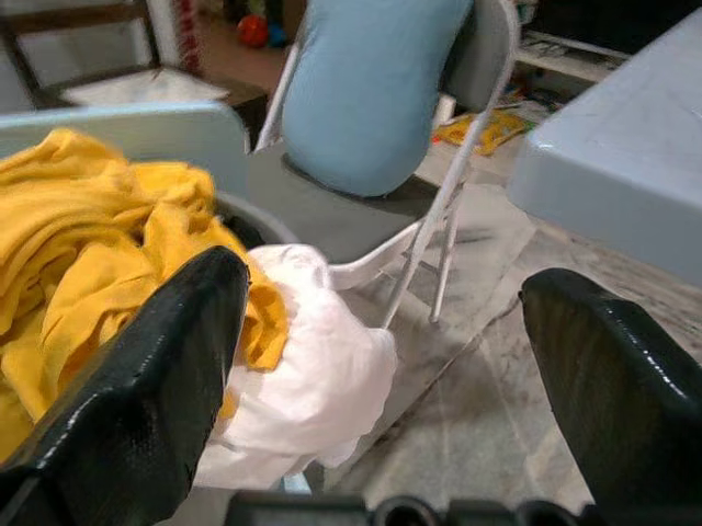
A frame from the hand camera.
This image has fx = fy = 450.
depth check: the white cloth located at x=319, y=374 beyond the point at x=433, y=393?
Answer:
No
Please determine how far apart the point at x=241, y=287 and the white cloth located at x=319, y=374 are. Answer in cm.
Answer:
~20.1 centimeters
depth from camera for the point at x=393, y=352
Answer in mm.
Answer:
~341 millimeters
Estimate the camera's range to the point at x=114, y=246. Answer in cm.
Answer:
~28.4 centimeters
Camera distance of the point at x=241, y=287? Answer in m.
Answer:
~0.097 meters
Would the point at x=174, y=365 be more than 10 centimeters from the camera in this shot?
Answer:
No
